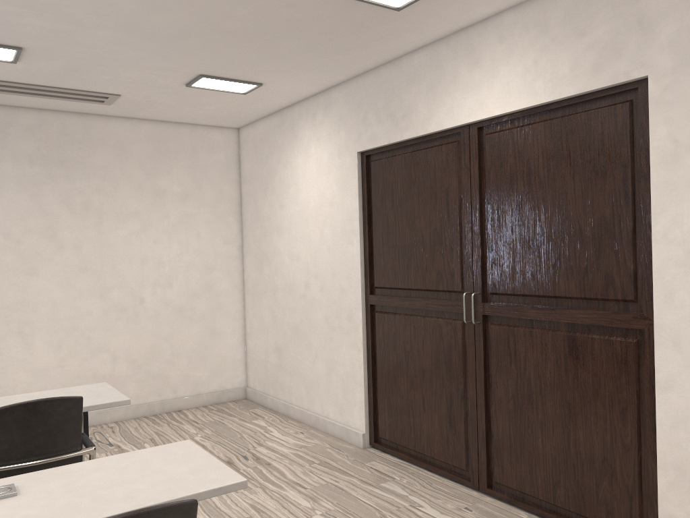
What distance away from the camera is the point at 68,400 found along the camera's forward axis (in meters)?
2.77

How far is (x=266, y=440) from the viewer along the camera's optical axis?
5.00 metres

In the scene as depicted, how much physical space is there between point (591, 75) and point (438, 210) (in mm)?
1322

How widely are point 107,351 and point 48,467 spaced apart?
3.03 m

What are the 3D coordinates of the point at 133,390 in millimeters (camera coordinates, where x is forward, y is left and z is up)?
(5839, 2064, -1278)

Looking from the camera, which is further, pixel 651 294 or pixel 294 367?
pixel 294 367

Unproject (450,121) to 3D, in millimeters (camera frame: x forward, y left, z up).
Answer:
(3853, -680, 886)

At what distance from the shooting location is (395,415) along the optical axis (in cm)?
449

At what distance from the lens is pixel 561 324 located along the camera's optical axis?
3.29 metres

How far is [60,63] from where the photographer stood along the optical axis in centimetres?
417

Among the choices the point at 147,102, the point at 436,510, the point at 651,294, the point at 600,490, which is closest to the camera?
the point at 651,294

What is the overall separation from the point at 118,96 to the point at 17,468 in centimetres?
328

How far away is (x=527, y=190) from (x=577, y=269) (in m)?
0.55

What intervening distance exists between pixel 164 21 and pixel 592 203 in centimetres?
260

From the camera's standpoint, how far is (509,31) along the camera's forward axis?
11.3 feet

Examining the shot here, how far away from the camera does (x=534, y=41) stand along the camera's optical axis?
330 centimetres

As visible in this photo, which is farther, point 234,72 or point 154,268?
point 154,268

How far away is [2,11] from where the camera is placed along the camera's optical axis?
327 cm

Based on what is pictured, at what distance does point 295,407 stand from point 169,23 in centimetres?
351

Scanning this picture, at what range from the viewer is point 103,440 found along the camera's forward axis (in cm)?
515

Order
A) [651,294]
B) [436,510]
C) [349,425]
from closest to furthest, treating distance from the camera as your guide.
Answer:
[651,294]
[436,510]
[349,425]

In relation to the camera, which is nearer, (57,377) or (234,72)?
(234,72)

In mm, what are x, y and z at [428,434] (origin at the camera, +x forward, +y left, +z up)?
(4194, -584, -1230)
